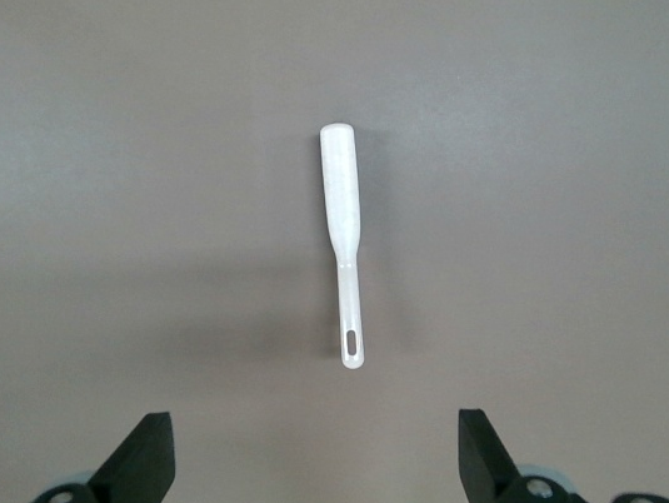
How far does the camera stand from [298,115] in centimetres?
59.1

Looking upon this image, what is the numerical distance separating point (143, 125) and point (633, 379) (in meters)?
0.705

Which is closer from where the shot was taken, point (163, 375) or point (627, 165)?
point (627, 165)

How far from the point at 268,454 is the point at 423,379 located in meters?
0.234

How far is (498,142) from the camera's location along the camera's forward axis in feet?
1.909

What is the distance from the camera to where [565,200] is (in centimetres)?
58.8

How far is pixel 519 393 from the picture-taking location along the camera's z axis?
2.059 ft

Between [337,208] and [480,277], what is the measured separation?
20.5cm

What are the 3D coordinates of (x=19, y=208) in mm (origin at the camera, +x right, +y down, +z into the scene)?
(-405, -56, 628)

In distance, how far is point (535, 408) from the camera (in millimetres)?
629

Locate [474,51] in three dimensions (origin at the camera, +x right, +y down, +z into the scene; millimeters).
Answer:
(168, -239, 568)

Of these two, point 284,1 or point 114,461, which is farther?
point 284,1

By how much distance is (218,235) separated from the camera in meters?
0.619

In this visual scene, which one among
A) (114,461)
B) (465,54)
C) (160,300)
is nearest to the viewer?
(114,461)

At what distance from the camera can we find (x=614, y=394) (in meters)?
0.621

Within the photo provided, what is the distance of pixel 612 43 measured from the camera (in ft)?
1.828

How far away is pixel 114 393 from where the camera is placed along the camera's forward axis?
0.659m

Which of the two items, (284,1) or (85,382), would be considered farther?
(85,382)

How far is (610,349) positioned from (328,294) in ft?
1.219

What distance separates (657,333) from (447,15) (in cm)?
47.9

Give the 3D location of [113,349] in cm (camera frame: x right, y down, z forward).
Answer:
(-29.4, 13.0, 65.1)

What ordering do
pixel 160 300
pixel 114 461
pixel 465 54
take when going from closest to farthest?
pixel 114 461
pixel 465 54
pixel 160 300

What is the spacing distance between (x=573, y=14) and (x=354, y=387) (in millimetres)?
532
